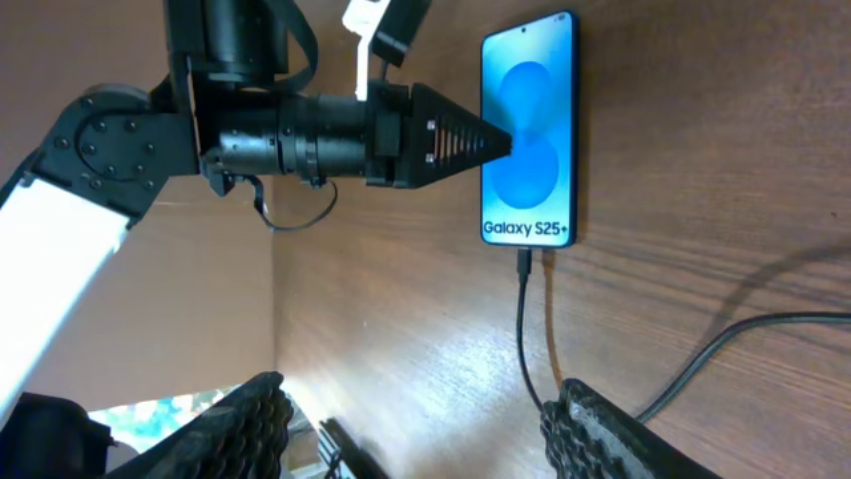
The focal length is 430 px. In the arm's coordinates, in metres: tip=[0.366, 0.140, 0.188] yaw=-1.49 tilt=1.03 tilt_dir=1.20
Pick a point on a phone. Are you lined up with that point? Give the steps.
Phone: at (529, 51)
Spot straight below the gripper: (767, 303)
Gap right in the picture: about -0.141 m
Gap up in the picture: about 0.159 m
Picture right, in the arm's axes = (cos(yaw), sin(yaw)) = (cos(-1.49), sin(-1.49)) = (0.081, -0.997)
Picture up, in the arm's axes = (-sin(yaw), cos(yaw)) = (0.997, 0.081)
Move = gap right * picture right + gap up * picture up = -0.141 * (0.081, -0.997) + 0.159 * (0.997, 0.081) = (0.147, 0.153) m
Target = tip + move = (0.366, 0.140) + (0.147, 0.153) = (0.513, 0.293) m
Length of the move = sqrt(0.147^2 + 0.153^2) = 0.212 m
Lined up (within 0.02 m)? 0.212 >= 0.02, so no
